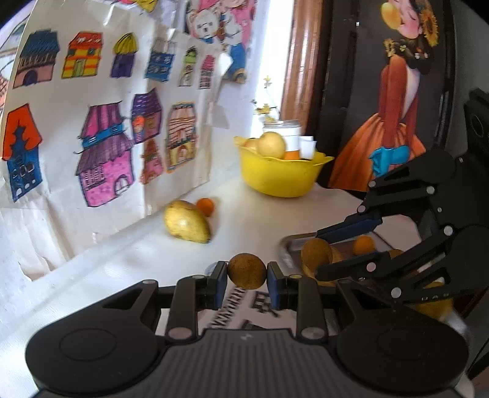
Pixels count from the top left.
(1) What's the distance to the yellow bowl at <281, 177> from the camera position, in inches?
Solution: Looks like 16.9 inches.
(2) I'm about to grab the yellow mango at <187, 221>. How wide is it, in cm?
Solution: Around 6.3 centimetres, I'd say.
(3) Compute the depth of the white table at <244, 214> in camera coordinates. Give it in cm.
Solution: Depth: 40.0 centimetres.
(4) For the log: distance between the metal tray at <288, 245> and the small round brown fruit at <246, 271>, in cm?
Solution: Around 18.0 centimetres, point to point.
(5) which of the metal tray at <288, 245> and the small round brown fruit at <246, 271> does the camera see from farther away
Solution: The metal tray, it's more distant.
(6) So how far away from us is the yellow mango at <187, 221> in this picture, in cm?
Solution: Depth: 29.3 centimetres.
